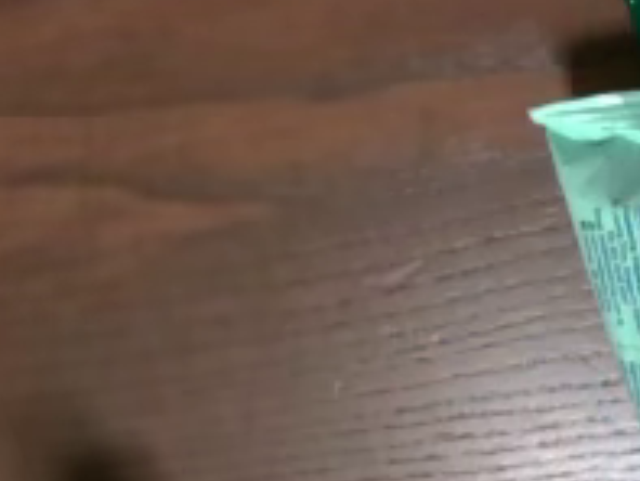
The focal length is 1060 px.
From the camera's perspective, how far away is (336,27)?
21.0cm

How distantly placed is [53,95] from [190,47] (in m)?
0.034

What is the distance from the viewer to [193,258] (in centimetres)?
23.6

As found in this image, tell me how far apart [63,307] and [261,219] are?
0.177 feet

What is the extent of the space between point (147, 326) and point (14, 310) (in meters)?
0.033

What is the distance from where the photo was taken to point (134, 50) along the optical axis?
22.9 cm

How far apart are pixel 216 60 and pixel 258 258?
0.134 ft

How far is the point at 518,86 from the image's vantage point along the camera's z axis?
0.197 m

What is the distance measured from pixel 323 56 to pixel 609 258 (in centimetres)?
7.2

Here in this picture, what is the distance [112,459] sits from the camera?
0.847ft

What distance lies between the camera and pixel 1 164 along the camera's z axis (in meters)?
0.249

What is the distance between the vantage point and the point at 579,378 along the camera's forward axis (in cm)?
20.7

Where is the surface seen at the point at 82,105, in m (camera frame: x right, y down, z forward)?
(-0.047, -0.028, 0.237)

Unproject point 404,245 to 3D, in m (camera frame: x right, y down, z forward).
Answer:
(0.018, 0.001, 0.215)

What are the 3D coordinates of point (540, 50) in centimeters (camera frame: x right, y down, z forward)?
(4.1, -3.5, 19.4)

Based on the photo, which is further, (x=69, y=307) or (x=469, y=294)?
(x=69, y=307)

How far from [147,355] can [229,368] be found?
0.063 feet

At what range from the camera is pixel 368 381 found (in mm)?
226

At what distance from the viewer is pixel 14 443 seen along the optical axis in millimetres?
268

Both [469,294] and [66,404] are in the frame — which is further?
[66,404]

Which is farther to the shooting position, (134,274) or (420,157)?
(134,274)
